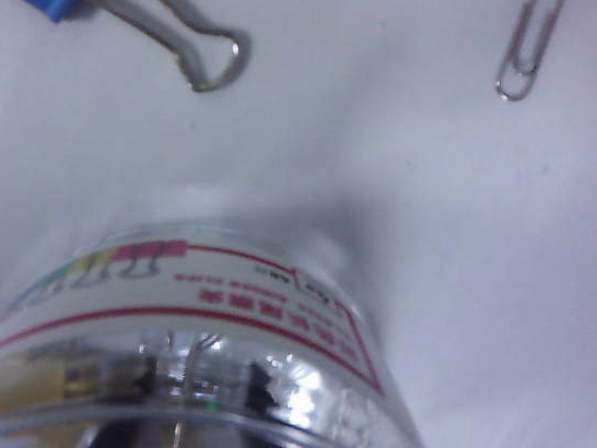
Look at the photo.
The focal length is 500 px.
The paperclip at (525, 68) is positioned to the gripper's right.
The gripper's remaining advance to be level with the paperclip at (525, 68) is 4.3 centimeters.
In the eye-in-hand camera, the up/down gap between the gripper's aim and the paperclip at (525, 68) is 4.7 centimeters up.
